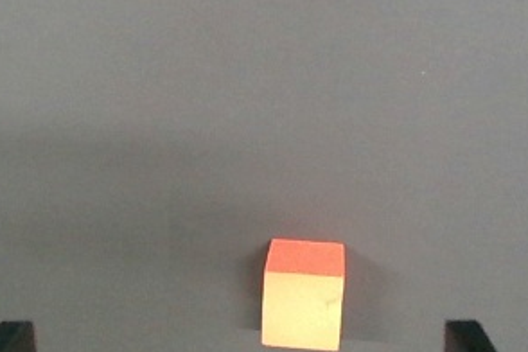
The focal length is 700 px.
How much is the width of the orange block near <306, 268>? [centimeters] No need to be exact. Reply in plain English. Around 6 cm, I'd say.
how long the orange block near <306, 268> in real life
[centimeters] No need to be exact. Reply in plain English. That's around 8 cm.
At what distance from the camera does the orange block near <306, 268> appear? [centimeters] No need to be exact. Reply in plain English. 53 cm from the camera.
